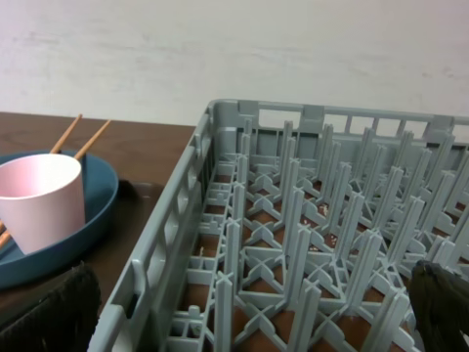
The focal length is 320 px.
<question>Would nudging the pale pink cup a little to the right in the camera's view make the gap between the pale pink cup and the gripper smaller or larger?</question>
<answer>smaller</answer>
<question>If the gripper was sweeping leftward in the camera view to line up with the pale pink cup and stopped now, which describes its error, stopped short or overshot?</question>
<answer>stopped short</answer>
